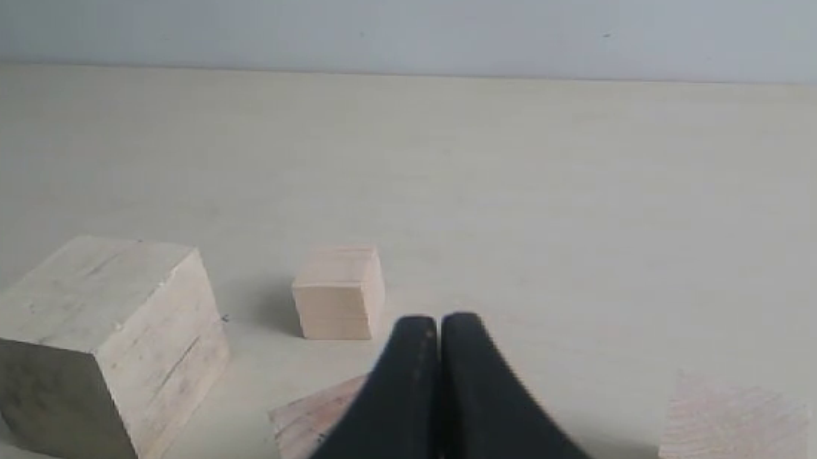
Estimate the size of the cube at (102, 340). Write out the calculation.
Real size ≈ 11.0 cm
Opposite edges: (43, 263), (176, 436)
Size in pixels = √((176 − 43)² + (436 − 263)²) = 218 px
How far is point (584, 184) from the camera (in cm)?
53.4
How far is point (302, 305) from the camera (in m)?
0.408
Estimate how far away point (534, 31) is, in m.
0.697
